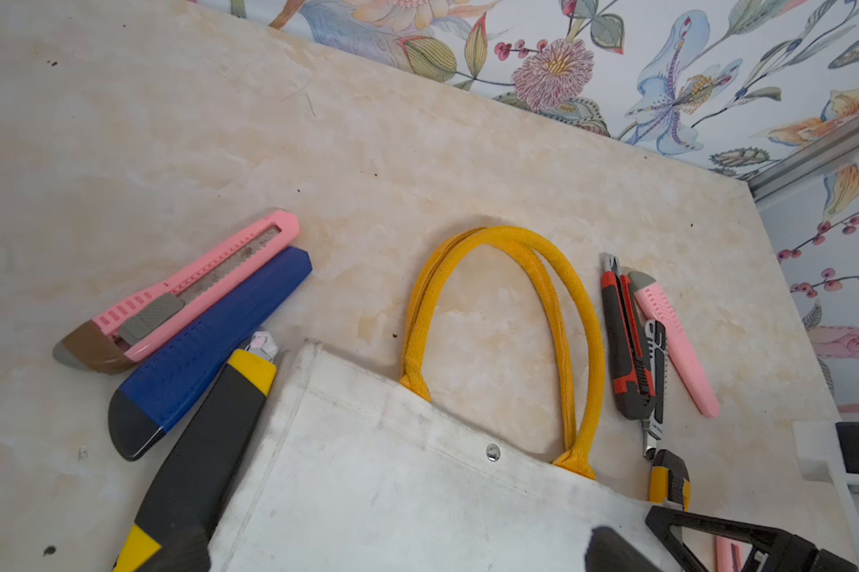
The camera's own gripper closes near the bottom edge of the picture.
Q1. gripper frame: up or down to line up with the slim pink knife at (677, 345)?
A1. The gripper should go down.

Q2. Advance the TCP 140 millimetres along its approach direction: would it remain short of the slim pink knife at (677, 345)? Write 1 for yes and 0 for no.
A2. 1

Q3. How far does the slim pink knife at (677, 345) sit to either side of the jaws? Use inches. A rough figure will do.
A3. About 11 inches to the right.

